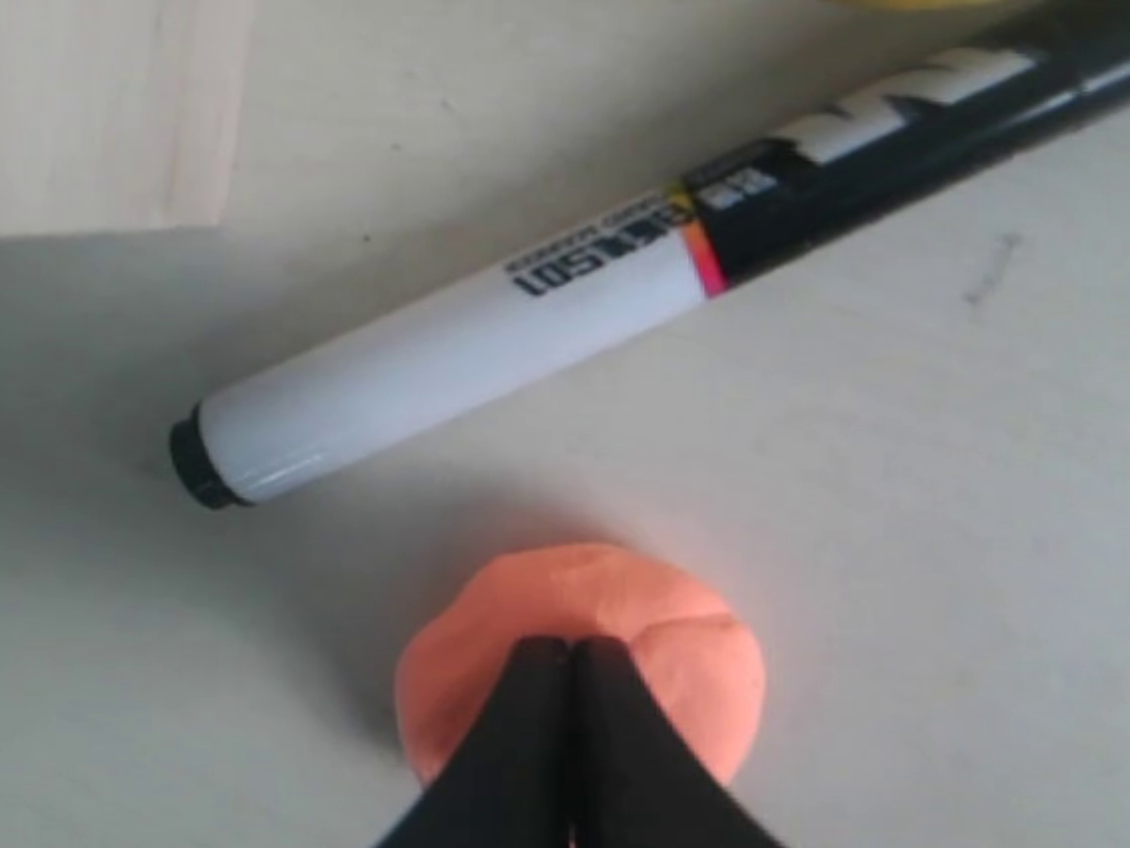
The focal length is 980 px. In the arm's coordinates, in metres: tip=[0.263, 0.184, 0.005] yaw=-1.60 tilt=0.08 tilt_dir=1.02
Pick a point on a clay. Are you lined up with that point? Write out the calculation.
Clay: pixel (699, 657)
Going straight down, the gripper lands at: (580, 630)
Gap right in the picture: about 0.016 m
Gap up in the picture: about 0.005 m (measured parallel to the ground, though from here the point appears below the landing spot)
Picture right, in the arm's axes = (cos(yaw), sin(yaw)) = (cos(-1.60), sin(-1.60)) = (-0.029, -1.000)
Picture up, in the arm's axes = (-sin(yaw), cos(yaw)) = (1.000, -0.029)
Move = gap right * picture right + gap up * picture up = 0.016 * (-0.029, -1.000) + 0.005 * (1.000, -0.029) = (0.005, -0.016) m
Target = tip + move = (0.263, 0.184) + (0.005, -0.016) = (0.268, 0.168) m
Distance to move = sqrt(0.005^2 + (-0.016)^2) = 0.017 m
Lined up (within 0.02 m)? 0.017 < 0.02, so yes
